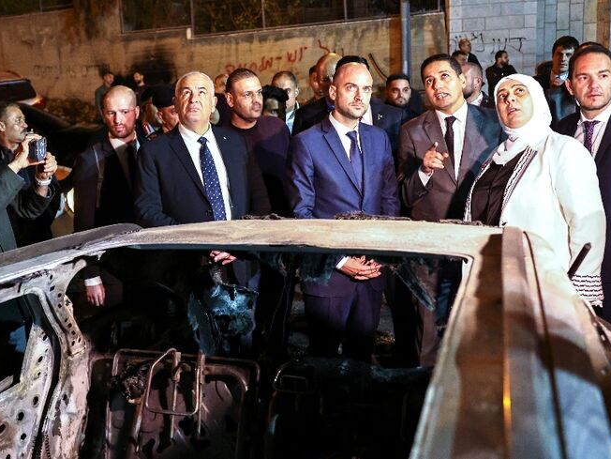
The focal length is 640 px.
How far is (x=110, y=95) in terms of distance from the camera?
14.6ft

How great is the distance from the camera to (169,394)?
2.65 meters

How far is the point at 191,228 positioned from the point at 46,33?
18.2m

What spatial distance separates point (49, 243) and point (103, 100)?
2185 millimetres

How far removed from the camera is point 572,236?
3110mm

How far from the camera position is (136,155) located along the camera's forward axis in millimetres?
4487

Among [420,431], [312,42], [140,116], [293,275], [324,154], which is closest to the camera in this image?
[420,431]

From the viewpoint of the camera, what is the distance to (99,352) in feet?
8.96

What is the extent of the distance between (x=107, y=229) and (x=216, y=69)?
47.6ft

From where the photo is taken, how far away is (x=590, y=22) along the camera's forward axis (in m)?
13.0

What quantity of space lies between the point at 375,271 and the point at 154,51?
15.3m

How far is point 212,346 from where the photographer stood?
2.92m

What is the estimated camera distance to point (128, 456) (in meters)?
2.61

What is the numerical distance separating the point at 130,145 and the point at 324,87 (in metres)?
2.38

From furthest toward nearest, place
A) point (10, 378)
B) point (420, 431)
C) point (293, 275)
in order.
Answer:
1. point (293, 275)
2. point (10, 378)
3. point (420, 431)

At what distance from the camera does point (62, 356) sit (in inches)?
100

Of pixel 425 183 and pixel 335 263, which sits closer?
pixel 335 263

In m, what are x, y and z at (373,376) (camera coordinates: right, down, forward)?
(0.27, 0.58, 2.52)

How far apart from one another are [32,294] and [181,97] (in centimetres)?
197

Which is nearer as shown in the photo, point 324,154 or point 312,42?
point 324,154

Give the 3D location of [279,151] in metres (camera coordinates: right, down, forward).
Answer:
(-0.19, -0.58, 4.79)

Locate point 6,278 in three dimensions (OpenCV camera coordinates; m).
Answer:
(-0.96, 0.16, 2.09)

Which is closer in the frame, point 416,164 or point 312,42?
point 416,164
